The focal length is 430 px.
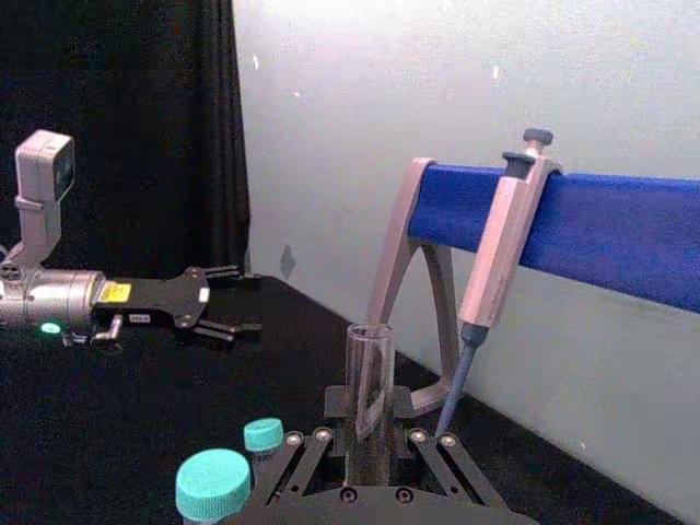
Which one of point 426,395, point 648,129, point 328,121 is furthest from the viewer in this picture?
point 328,121

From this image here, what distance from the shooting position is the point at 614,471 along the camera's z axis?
15.18 inches

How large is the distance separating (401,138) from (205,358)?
0.399 m

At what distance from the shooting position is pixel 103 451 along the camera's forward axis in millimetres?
405

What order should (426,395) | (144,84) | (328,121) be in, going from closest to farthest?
(426,395), (328,121), (144,84)

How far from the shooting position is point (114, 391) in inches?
20.01

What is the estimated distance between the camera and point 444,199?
0.368 m

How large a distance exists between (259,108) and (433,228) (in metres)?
0.672

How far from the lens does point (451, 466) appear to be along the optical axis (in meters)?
0.128

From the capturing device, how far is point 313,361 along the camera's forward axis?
587 millimetres

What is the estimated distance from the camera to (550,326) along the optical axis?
42.4 centimetres

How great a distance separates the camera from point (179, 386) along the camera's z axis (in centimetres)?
51.8

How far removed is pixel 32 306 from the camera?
36.4cm

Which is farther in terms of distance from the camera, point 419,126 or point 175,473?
point 419,126

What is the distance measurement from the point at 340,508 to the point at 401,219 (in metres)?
0.321

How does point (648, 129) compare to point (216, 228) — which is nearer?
point (648, 129)

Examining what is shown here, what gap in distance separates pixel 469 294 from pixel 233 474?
0.597 feet

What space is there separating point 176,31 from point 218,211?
15.40 inches

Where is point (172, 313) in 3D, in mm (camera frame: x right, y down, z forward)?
(-159, 46, 391)

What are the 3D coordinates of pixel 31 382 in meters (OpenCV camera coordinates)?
(-0.385, 0.146, 0.520)

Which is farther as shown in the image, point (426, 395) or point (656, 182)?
point (426, 395)

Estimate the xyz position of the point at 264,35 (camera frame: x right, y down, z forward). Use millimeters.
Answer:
(-167, -455, 856)

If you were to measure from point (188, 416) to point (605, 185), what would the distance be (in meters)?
0.441
